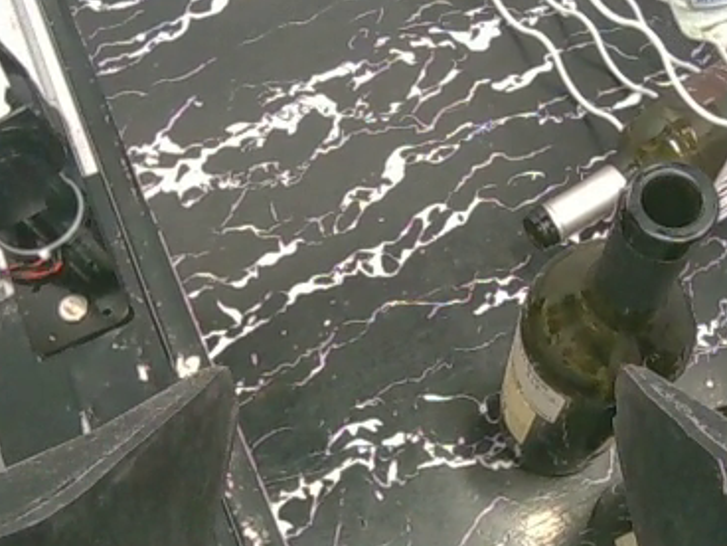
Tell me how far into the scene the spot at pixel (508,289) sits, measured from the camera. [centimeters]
It's roughly 53.2 cm from the lens.
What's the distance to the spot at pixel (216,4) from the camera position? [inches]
26.0 in, roughly.
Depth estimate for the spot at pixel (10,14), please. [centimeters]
Around 67.7 cm.
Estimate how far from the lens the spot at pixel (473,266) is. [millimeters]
Somewhere near 542 mm.
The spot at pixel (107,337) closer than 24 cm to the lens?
No.
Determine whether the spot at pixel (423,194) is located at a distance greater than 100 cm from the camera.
No.
